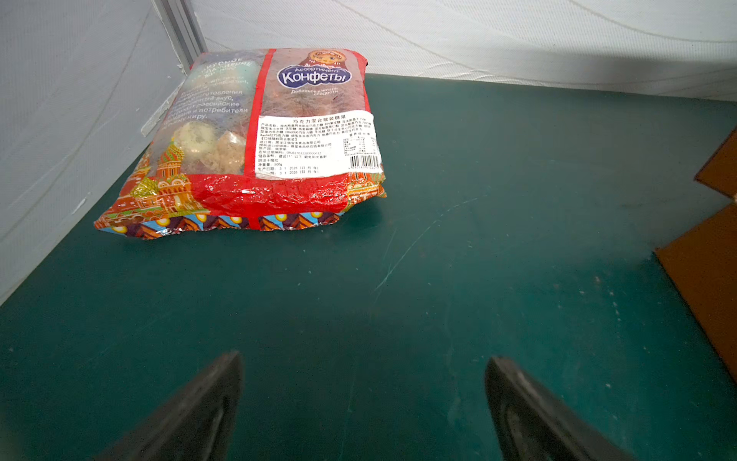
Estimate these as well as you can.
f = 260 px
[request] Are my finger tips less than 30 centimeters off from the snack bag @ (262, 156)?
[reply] yes
